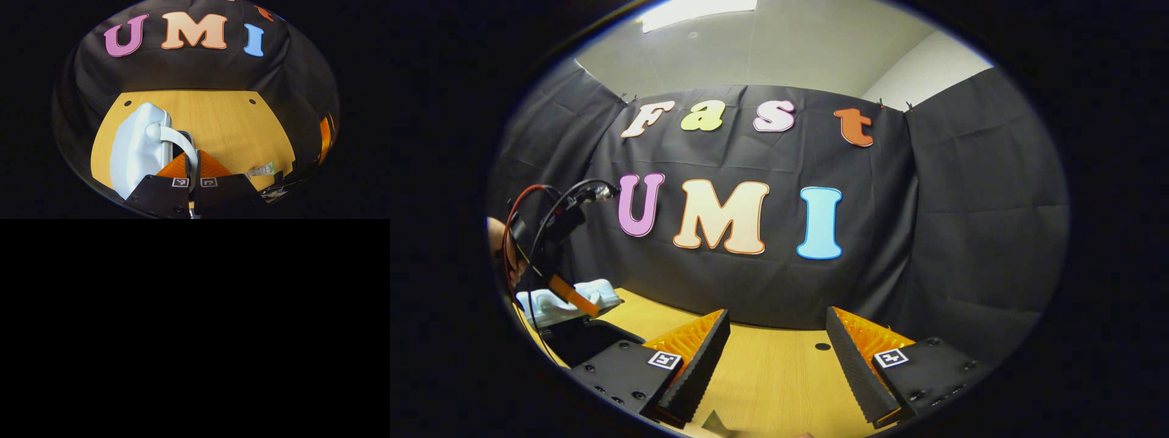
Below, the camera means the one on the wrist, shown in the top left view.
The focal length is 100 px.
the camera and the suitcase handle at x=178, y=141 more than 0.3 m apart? nope
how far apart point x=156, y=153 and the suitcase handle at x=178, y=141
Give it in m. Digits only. 0.046
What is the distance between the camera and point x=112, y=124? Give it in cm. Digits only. 41.3
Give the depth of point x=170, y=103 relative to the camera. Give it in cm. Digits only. 56.0
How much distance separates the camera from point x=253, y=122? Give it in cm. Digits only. 49.6
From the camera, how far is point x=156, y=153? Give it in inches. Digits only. 5.2
